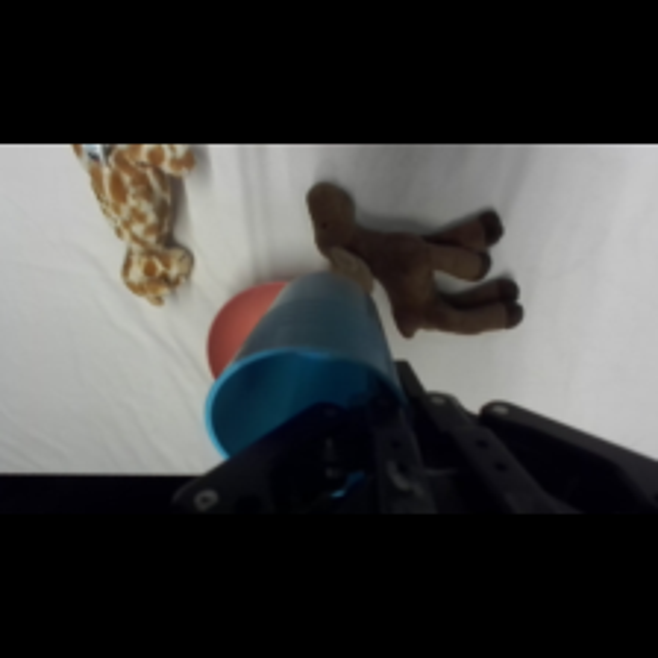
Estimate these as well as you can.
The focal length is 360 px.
Is the point at (571, 424) or the spotted giraffe toy at (142, 212) the nearer one? the spotted giraffe toy at (142, 212)
Is the point at (54, 327) or the point at (160, 468) the nearer one? the point at (54, 327)
Is the point at (386, 456) or the point at (165, 353) the nearer one? the point at (386, 456)
Is the point at (177, 409) or the point at (409, 324) the nearer one? the point at (409, 324)
dist the point at (571, 424) to the spotted giraffe toy at (142, 212)? ~53.0 cm
What's the as-the-crow-flies distance from the point at (160, 468) to the point at (177, 409)? ~12.3 cm
Between the point at (165, 353) and the point at (54, 327), what's the distance? ~14.9 cm
